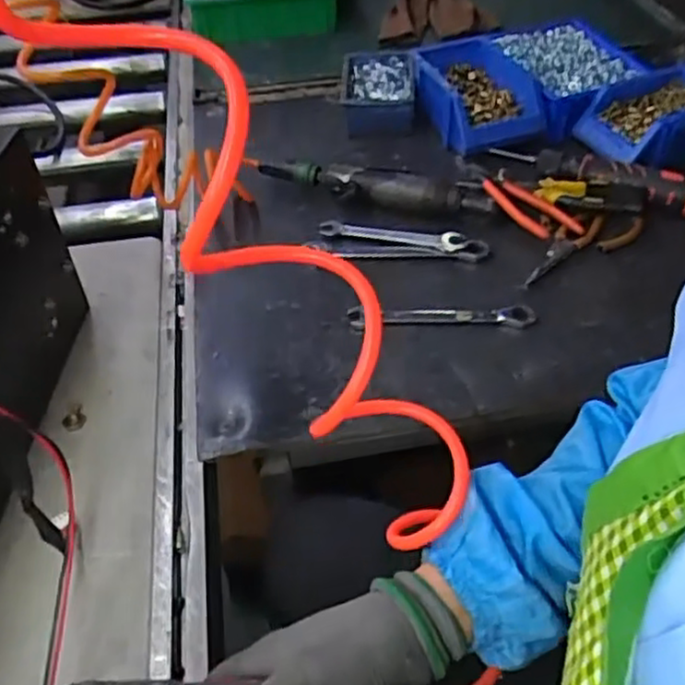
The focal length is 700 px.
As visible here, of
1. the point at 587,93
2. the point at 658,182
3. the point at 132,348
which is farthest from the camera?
the point at 587,93

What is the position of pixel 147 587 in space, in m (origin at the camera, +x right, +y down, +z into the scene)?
(-0.140, 0.176, 0.507)

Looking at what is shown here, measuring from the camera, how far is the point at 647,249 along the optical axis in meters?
0.726

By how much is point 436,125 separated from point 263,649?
707mm

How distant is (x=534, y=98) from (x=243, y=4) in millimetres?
515

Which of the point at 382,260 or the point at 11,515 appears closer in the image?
the point at 11,515

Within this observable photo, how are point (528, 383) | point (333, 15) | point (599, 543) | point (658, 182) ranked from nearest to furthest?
point (599, 543) < point (528, 383) < point (658, 182) < point (333, 15)

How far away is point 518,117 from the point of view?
86.6 centimetres

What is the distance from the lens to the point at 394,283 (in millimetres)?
734

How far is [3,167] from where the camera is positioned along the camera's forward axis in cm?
56.0

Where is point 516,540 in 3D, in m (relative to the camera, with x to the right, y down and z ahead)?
(0.101, 0.115, 0.410)

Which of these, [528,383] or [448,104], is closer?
[528,383]

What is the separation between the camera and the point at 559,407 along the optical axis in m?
0.613

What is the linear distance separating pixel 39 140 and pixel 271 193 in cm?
51.8

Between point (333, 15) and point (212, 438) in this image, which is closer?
point (212, 438)

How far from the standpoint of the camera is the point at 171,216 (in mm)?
805

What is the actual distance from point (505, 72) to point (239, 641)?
1074mm

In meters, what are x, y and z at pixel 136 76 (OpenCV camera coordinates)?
(-0.361, -0.466, 1.237)

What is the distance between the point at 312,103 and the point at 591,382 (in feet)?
1.978

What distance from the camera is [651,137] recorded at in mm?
784

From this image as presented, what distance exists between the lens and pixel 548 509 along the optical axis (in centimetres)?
42.3

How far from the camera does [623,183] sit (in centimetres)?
76.5

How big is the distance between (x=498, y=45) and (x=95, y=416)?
0.698 m
